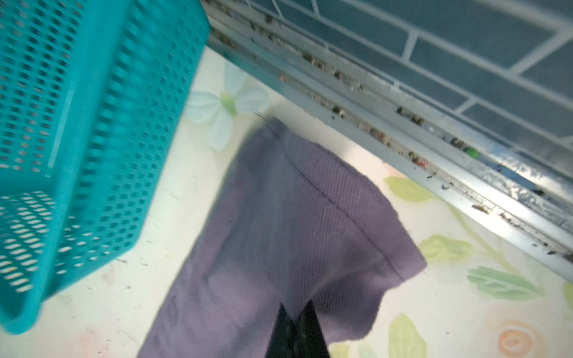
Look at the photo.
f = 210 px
Q1. Distance from the spot at (151, 173) to the teal basket at (87, 122) (metres)?
A1. 0.105 meters.

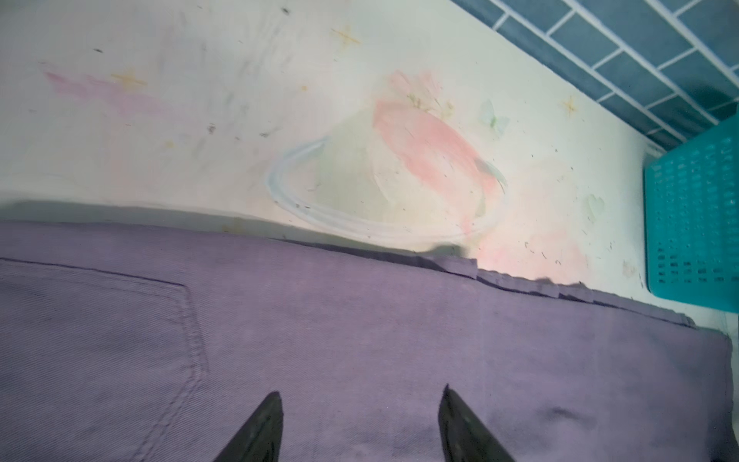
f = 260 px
Q2. Distance from the spot at (273, 167) to the back pocket at (100, 327) (metres)?
A2. 0.163 meters.

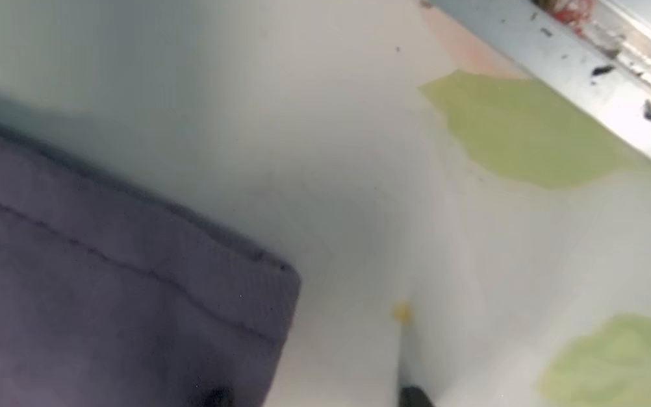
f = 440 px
Q3. Distance from the spot at (30, 8) to the aluminium rail at (622, 24) (metres)?
A3. 0.134 meters.

